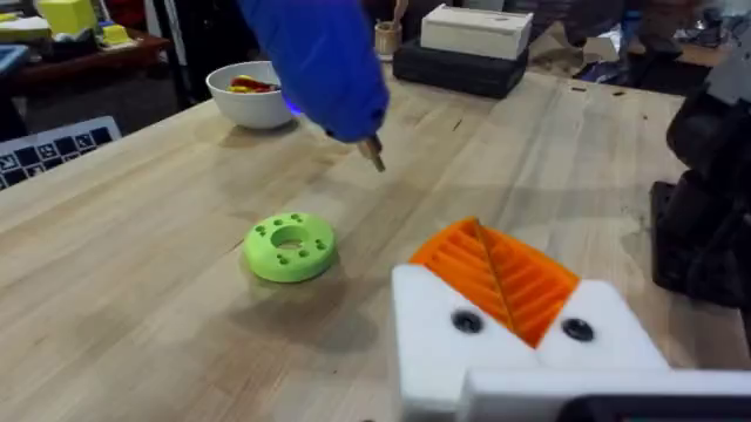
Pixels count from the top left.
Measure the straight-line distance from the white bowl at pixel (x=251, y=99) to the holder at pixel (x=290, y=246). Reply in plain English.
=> About 26.0 cm apart.
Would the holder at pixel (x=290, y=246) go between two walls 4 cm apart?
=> No
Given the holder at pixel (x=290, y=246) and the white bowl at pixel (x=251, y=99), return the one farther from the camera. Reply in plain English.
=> The white bowl is the more distant one.
